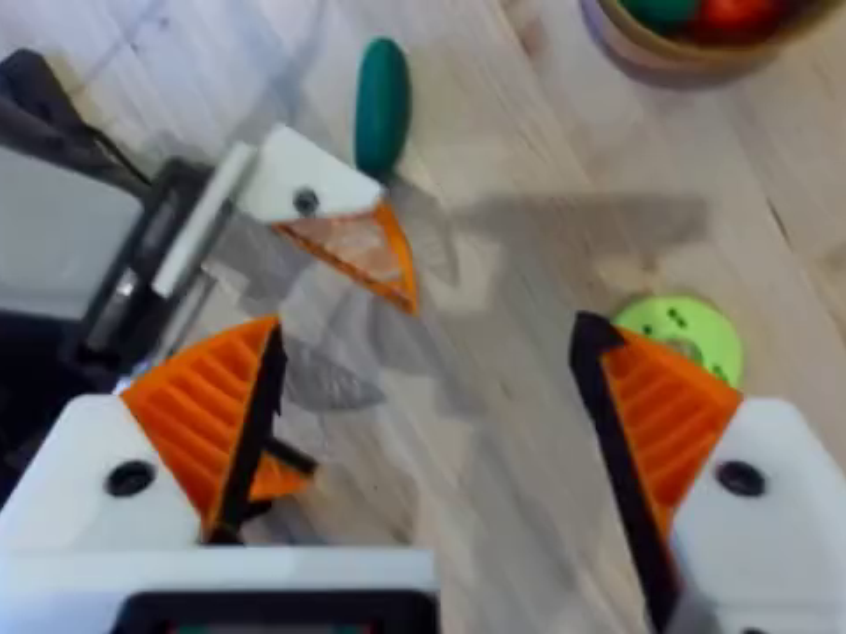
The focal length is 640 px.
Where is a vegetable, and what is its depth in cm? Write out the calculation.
Position in the image: (383, 106)
Opposite edges: (355, 110), (409, 110)
Span in pixels = 409 - 355 = 54 px
Real span: about 3.5 cm
Distance from the camera = focal length * real span / span in pixels = 640 * 3.5 / 54 = 41.5 cm
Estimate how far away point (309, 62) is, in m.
0.433
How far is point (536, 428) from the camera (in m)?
0.460
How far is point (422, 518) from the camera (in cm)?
48.1
